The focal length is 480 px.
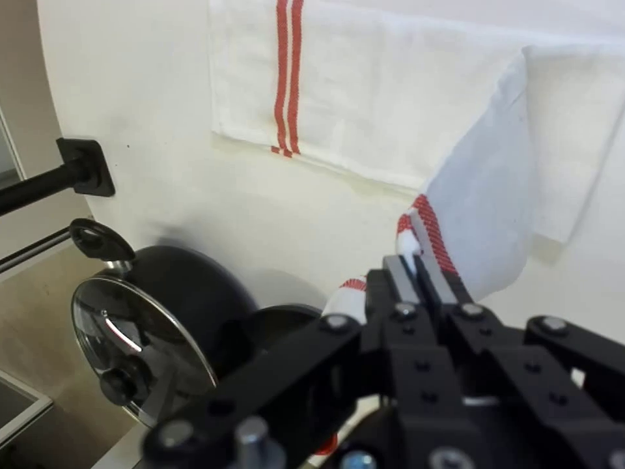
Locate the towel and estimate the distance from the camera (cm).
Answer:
(359, 92), 39.7 cm

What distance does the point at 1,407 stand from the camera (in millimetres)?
3144

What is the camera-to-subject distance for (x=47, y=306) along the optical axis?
239.2 cm

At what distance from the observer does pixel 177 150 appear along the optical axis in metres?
0.532

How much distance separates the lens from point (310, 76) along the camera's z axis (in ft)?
1.355

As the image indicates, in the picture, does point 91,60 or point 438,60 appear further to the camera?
point 91,60

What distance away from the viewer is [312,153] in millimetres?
448

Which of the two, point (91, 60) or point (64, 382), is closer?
point (91, 60)

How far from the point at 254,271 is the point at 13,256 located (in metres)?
1.130

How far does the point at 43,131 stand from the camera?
4.428ft

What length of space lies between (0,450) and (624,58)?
3.670 meters

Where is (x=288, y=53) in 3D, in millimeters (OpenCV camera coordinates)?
(-21, -156, 414)

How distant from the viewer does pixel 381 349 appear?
0.119 meters

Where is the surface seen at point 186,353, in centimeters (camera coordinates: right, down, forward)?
(-14.0, 13.3, 53.4)

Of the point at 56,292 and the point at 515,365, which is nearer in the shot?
the point at 515,365

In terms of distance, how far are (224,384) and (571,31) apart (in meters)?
0.323

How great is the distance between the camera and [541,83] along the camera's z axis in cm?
32.9

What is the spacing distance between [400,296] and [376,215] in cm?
30.7
